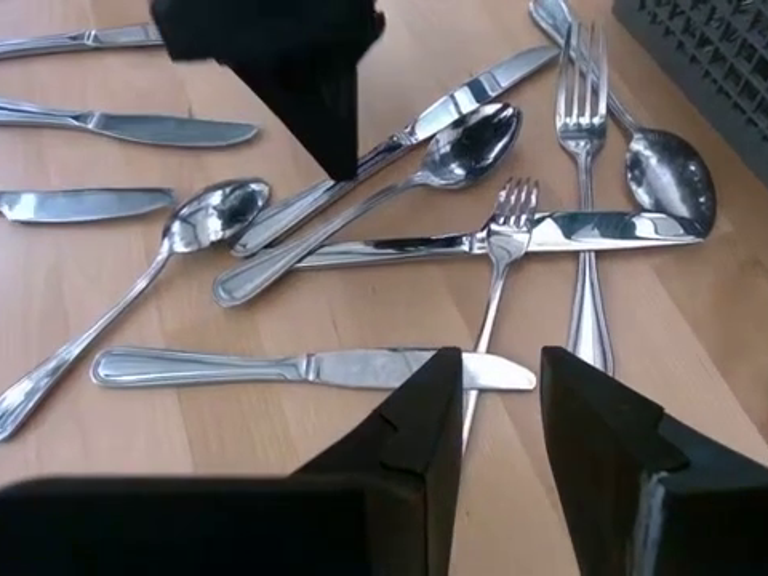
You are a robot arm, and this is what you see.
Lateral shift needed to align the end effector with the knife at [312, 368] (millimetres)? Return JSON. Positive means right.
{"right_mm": -78}
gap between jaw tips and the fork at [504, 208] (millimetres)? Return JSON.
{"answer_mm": 166}
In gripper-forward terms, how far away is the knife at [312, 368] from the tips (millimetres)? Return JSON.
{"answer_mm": 119}
